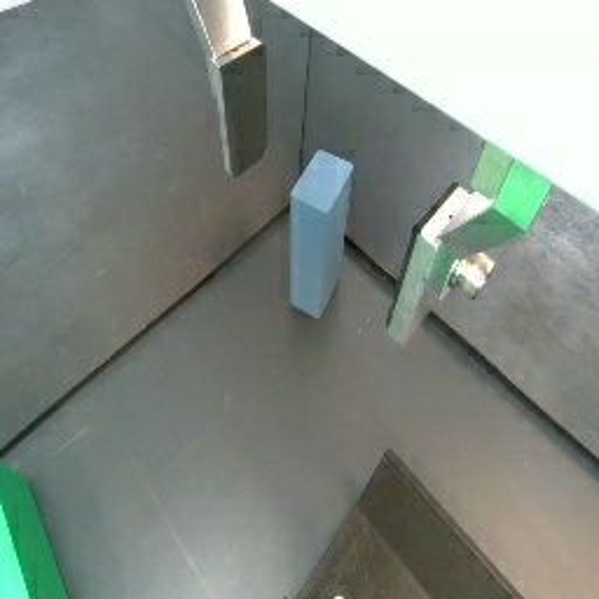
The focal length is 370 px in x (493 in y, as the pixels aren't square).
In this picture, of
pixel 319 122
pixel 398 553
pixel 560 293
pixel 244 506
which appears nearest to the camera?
pixel 398 553

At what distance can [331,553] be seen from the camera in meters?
0.246

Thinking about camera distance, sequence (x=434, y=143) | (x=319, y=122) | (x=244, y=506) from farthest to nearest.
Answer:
(x=319, y=122)
(x=434, y=143)
(x=244, y=506)

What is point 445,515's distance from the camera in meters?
0.230

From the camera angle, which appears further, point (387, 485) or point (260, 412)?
point (260, 412)

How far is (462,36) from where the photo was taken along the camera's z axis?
0.217 ft

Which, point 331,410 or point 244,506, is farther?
point 331,410

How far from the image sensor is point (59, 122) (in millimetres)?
289

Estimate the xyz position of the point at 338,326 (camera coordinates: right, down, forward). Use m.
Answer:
(0.042, 0.017, 0.340)

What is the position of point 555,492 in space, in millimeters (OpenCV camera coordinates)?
(197, 107, 272)

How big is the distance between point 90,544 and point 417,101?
0.388 meters

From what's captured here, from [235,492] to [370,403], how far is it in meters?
0.121

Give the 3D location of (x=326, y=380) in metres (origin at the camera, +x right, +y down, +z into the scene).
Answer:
(0.029, 0.050, 0.315)

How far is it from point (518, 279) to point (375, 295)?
12.1cm

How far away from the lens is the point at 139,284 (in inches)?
12.78

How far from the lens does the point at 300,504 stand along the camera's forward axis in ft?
0.878

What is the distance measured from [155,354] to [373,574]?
0.219 metres

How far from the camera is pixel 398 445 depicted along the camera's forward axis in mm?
288

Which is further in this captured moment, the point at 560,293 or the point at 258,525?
the point at 560,293

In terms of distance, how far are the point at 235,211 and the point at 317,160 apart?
0.112m

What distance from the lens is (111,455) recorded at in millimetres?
284

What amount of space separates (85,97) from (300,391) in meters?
0.255

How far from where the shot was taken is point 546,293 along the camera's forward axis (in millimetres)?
292
